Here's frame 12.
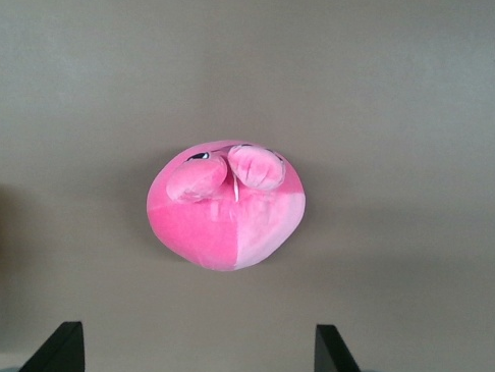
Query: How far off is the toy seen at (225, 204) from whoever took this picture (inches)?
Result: approximately 15.2 inches
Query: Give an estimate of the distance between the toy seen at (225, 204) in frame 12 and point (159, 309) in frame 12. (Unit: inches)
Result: approximately 10.1 inches
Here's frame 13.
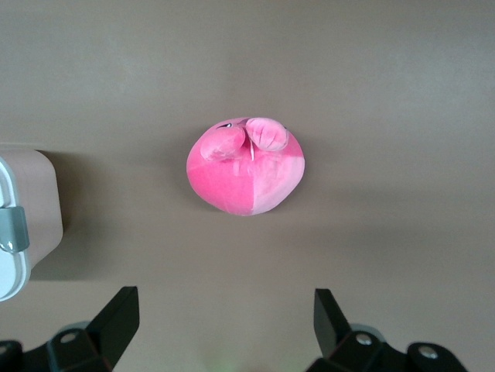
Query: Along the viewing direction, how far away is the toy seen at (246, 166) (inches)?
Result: approximately 15.6 inches
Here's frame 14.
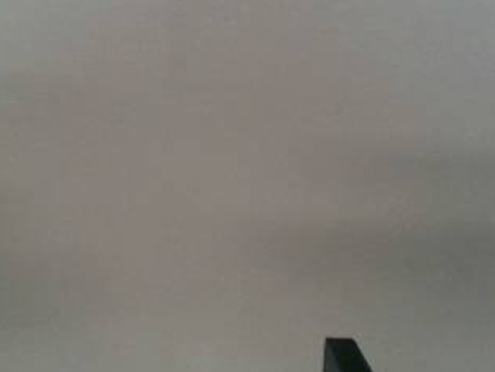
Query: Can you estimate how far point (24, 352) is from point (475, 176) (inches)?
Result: approximately 18.9 inches
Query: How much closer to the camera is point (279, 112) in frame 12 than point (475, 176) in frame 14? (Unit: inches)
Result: 3.2 inches
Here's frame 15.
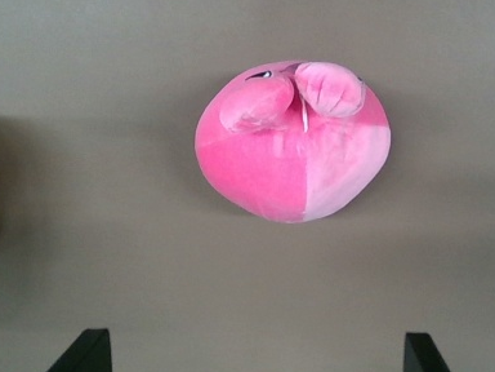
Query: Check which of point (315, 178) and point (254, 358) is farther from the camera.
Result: point (254, 358)
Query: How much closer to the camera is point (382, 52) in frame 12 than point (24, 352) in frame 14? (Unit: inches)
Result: 4.3 inches
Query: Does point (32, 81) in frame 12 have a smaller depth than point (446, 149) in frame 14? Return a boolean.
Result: true
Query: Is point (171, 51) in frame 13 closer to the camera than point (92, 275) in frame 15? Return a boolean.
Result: true
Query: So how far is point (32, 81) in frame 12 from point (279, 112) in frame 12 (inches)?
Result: approximately 12.7 inches
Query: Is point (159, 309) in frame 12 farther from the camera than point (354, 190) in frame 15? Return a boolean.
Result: true
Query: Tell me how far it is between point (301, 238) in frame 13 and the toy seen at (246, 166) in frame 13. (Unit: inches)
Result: approximately 9.7 inches
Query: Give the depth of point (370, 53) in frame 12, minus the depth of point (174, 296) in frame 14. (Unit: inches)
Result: -4.0 inches
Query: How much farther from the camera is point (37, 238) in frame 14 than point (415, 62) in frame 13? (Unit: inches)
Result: 3.3 inches
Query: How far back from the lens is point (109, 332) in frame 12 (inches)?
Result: approximately 22.0 inches
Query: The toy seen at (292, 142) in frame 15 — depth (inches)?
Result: approximately 15.7 inches
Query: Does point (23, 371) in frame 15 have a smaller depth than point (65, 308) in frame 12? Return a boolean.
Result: false
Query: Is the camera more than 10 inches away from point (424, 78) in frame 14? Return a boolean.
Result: true
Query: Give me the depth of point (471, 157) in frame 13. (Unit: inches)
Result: approximately 21.5 inches
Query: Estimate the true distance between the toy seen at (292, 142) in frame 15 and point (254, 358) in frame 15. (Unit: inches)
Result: approximately 13.0 inches
